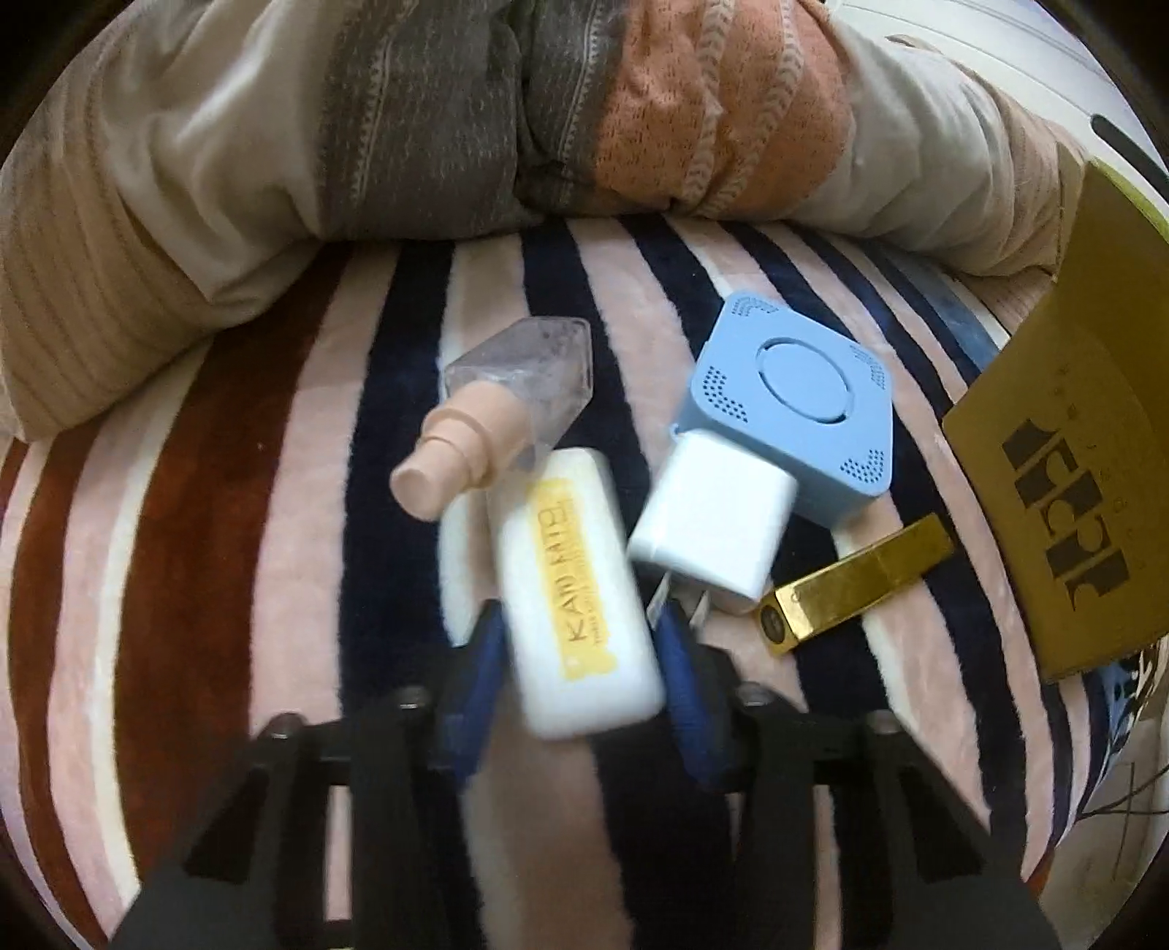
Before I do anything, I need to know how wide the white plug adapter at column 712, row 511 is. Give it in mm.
roughly 40 millimeters
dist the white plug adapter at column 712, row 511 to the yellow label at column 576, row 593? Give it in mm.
roughly 45 millimeters
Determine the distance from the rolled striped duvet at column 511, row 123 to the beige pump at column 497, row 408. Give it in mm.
roughly 165 millimeters
